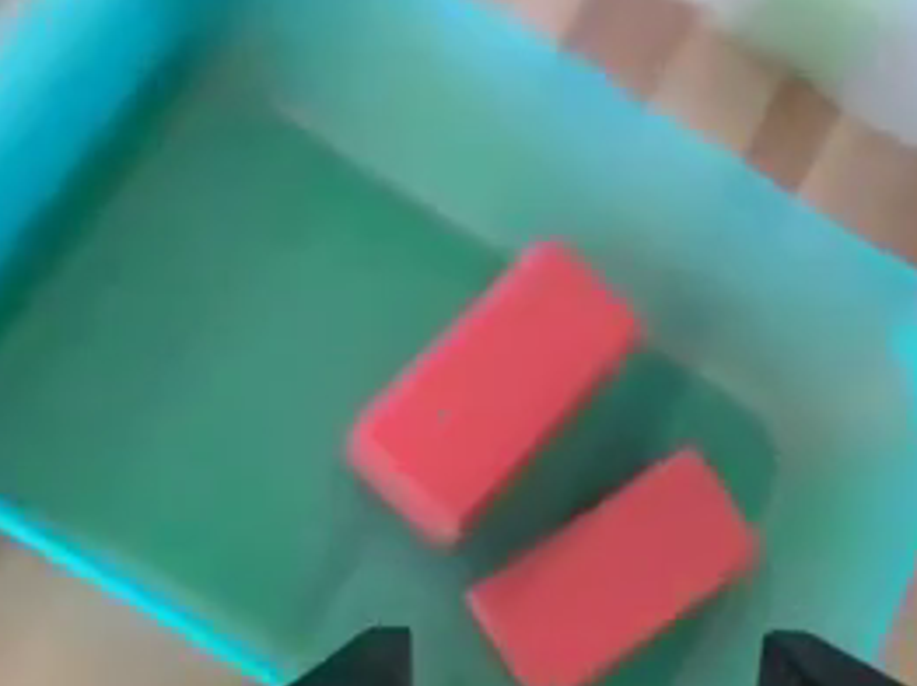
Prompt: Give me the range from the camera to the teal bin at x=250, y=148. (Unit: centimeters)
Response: 26 cm

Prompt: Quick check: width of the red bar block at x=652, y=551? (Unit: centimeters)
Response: 3 cm

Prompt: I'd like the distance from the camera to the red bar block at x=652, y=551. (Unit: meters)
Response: 0.25 m

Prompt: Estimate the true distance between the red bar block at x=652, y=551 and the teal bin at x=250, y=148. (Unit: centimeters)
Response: 13 cm

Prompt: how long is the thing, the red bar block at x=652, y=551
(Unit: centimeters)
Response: 6 cm

